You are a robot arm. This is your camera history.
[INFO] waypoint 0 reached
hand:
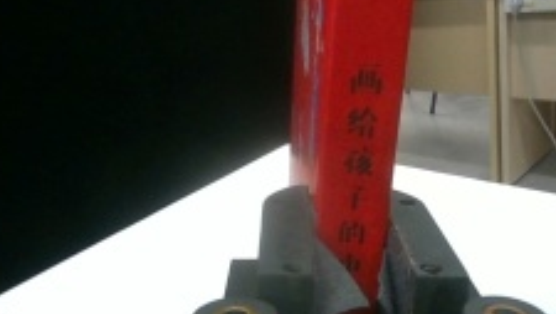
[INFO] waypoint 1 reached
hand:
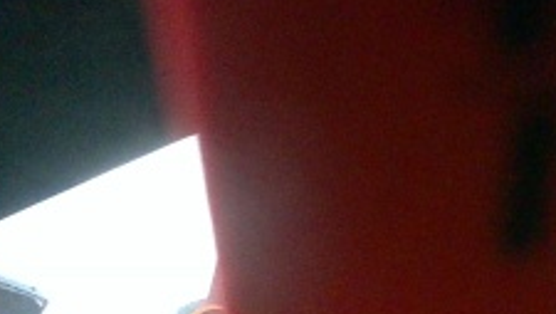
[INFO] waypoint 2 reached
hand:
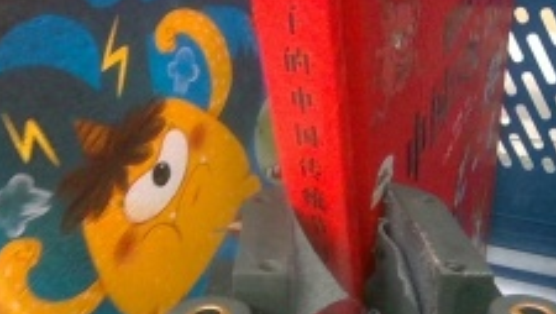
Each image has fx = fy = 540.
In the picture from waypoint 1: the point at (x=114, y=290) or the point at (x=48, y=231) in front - the point at (x=114, y=290)
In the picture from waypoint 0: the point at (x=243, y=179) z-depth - 0.64 metres
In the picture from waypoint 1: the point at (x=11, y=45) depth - 0.86 metres
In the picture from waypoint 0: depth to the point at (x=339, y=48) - 0.08 metres
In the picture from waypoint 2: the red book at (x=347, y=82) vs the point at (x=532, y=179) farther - the point at (x=532, y=179)
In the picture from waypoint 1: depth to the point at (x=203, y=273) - 0.32 metres
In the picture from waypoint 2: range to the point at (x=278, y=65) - 0.08 metres
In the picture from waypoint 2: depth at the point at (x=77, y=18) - 0.15 metres
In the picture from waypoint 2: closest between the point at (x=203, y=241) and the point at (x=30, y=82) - the point at (x=30, y=82)
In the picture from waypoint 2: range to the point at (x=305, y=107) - 0.08 metres
